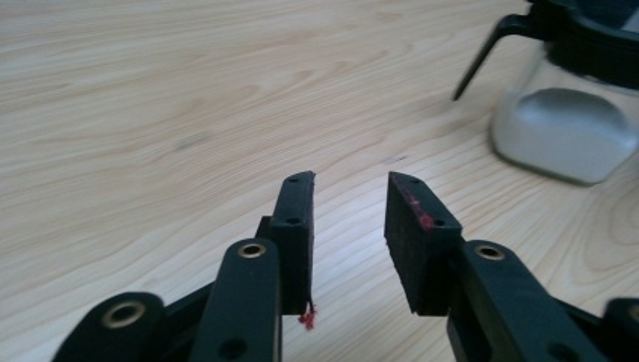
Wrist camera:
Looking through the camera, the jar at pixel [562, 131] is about 19cm away.
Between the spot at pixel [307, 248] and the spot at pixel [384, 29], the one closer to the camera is the spot at pixel [307, 248].
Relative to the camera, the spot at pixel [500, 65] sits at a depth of 31cm.
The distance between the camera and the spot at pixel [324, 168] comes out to 20cm.
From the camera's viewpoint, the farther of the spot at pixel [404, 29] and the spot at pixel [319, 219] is the spot at pixel [404, 29].
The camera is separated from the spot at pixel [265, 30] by 31cm.
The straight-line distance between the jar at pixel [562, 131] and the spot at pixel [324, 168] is 14cm.
